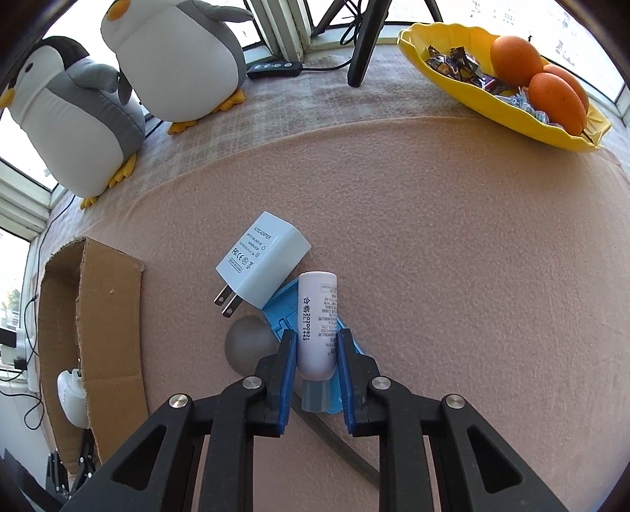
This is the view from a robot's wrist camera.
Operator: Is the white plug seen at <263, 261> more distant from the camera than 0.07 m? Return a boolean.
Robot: True
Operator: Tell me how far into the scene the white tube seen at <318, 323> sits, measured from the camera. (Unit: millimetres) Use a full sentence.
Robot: The distance from the camera to the white tube seen at <318, 323> is 109 mm.
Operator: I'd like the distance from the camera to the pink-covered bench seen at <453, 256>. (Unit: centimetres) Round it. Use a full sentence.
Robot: The estimated depth of the pink-covered bench seen at <453, 256> from the camera is 13 cm.
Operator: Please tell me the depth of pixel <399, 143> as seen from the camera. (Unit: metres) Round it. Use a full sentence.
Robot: The camera sees pixel <399, 143> at a depth of 0.16 m.
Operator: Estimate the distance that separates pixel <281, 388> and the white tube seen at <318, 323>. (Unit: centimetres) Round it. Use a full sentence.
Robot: In the real scene, pixel <281, 388> and the white tube seen at <318, 323> are separated by 4 cm, point to point.
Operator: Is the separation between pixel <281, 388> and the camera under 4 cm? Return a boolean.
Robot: False
